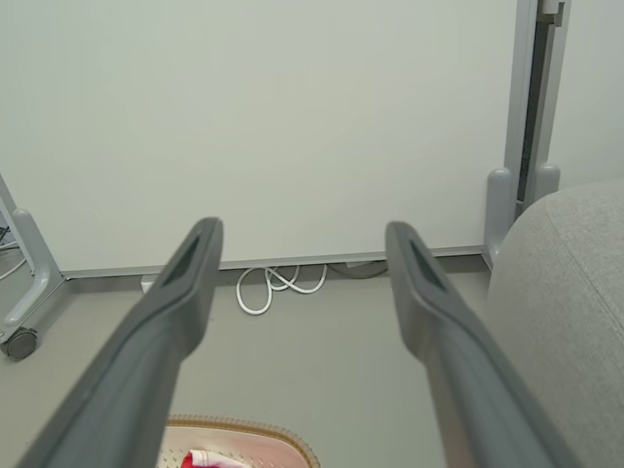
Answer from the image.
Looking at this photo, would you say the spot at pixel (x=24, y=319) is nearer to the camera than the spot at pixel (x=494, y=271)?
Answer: no
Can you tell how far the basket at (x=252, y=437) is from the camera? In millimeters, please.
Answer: 466 millimetres
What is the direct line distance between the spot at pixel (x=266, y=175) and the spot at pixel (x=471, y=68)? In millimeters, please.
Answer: 390 millimetres
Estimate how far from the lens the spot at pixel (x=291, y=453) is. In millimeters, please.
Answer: 448 millimetres
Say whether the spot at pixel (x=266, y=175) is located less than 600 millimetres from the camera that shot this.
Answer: no
